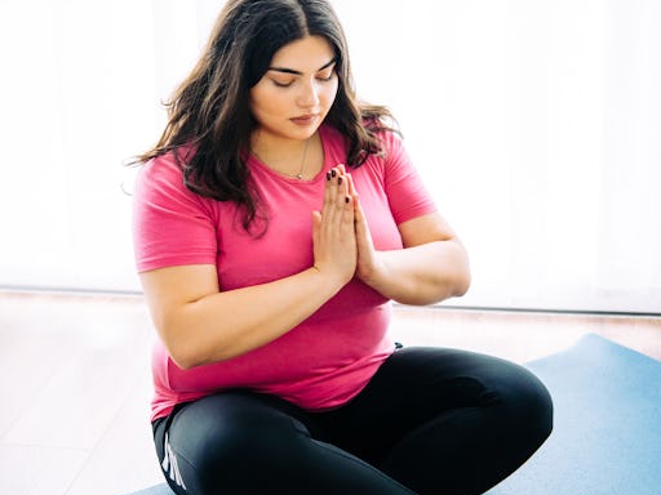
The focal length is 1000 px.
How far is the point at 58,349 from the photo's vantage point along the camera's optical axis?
275 centimetres

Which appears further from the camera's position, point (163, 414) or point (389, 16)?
point (389, 16)

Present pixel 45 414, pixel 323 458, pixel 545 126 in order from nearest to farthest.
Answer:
1. pixel 323 458
2. pixel 45 414
3. pixel 545 126

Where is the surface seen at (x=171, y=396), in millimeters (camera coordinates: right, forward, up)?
(-302, 1881, -283)

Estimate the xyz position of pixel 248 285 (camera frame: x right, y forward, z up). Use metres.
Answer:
(-0.15, 1.79, -0.07)

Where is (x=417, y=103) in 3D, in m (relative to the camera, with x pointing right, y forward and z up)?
(0.25, 2.87, 0.41)

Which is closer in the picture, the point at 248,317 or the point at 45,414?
the point at 248,317

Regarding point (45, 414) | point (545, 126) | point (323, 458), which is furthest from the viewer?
point (545, 126)

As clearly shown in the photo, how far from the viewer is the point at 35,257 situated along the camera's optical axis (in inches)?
126

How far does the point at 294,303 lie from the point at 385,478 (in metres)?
0.33

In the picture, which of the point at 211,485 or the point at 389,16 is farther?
the point at 389,16

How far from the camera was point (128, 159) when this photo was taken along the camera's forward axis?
9.85ft

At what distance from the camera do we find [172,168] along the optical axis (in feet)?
5.86

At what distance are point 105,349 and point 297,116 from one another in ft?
4.07

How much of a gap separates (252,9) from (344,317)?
587 millimetres

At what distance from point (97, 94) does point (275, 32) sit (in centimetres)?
143

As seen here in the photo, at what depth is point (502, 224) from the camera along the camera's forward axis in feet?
9.54

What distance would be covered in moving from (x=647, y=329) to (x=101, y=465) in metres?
1.55

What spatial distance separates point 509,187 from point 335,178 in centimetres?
124

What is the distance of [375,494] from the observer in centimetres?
166

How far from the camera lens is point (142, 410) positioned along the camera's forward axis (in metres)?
2.40

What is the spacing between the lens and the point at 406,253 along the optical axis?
1.88m

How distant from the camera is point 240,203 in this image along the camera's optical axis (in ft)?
5.86
